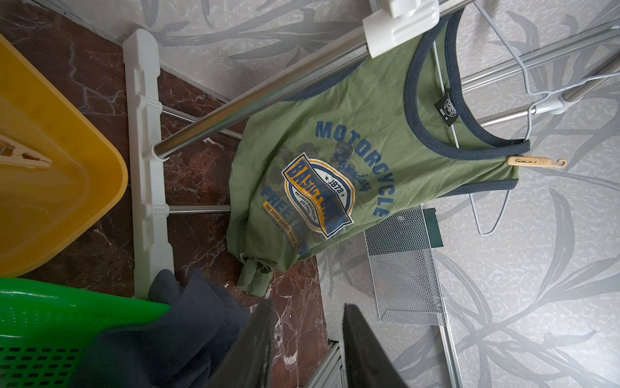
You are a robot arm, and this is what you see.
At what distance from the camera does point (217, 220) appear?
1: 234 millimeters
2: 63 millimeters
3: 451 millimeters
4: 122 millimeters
3
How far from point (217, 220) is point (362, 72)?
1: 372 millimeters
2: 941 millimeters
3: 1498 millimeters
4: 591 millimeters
1
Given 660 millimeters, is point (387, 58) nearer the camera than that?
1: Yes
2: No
1
